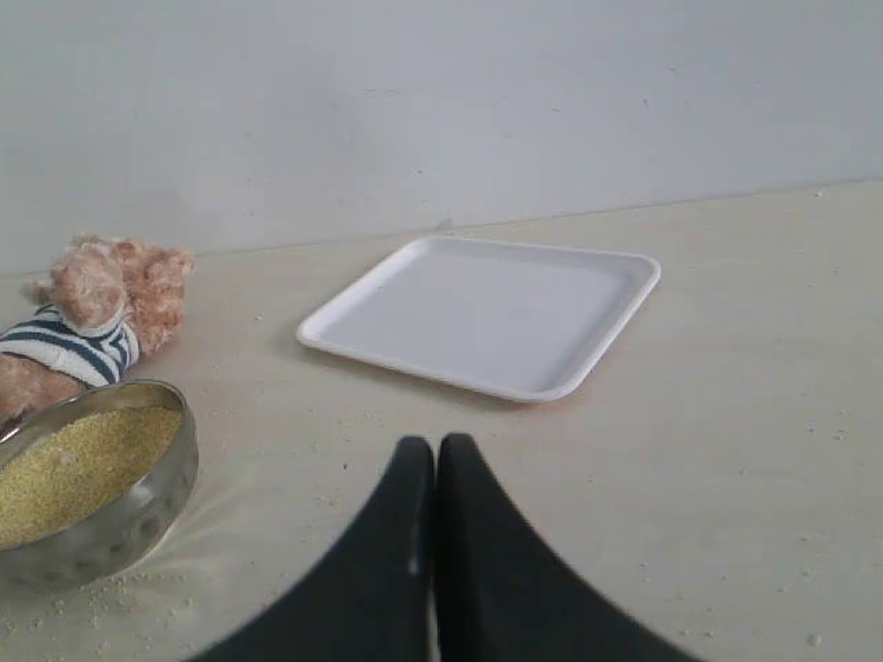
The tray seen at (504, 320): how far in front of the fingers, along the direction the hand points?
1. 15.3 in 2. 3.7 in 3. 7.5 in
1.

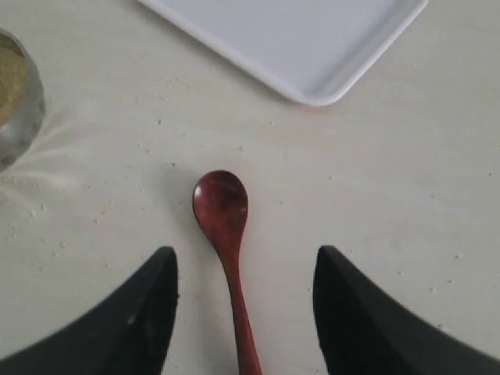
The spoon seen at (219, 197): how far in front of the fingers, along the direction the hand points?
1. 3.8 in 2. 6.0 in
2.

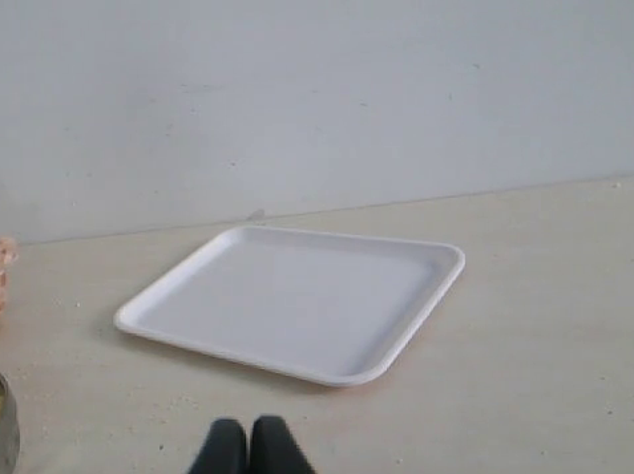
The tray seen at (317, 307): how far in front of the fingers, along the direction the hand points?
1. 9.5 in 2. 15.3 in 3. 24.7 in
2.

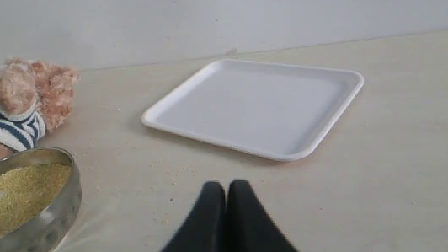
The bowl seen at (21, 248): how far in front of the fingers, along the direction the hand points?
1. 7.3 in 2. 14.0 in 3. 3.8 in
1.

